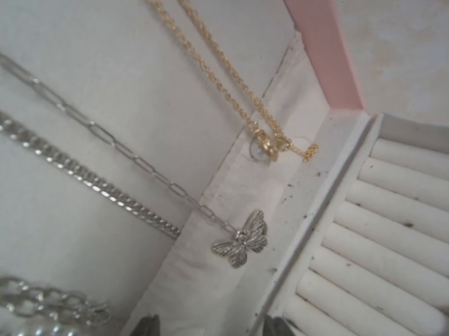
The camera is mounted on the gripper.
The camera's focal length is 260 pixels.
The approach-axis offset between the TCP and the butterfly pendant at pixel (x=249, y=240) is 3.4 centimeters.
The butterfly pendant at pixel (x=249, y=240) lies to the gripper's right.
